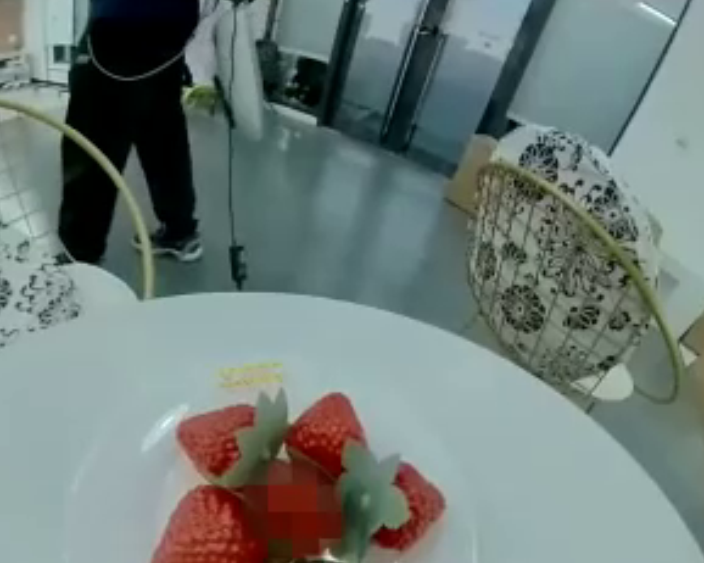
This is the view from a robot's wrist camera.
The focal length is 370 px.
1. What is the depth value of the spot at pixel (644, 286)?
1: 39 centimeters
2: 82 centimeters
1: 39 centimeters
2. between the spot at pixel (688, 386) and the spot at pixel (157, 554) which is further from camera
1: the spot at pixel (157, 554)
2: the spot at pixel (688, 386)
2: the spot at pixel (688, 386)
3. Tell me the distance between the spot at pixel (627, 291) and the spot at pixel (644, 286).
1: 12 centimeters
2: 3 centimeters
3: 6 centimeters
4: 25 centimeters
2: 3 centimeters
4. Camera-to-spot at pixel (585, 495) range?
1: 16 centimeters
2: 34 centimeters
1: 16 centimeters
